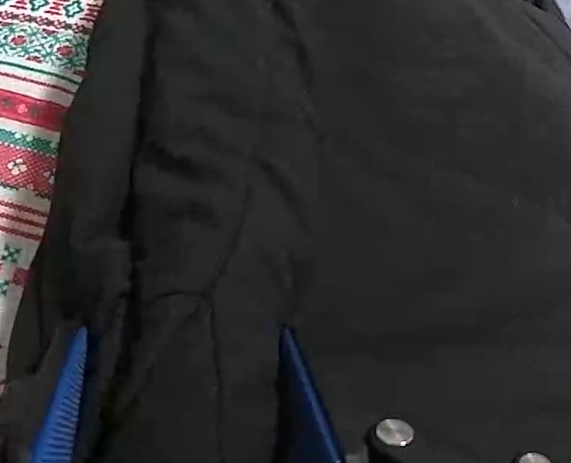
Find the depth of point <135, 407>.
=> 11cm, roughly.
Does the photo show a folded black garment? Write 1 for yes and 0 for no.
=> 1
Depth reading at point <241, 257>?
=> Depth: 13cm.
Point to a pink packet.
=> I don't see any pink packet in this image.
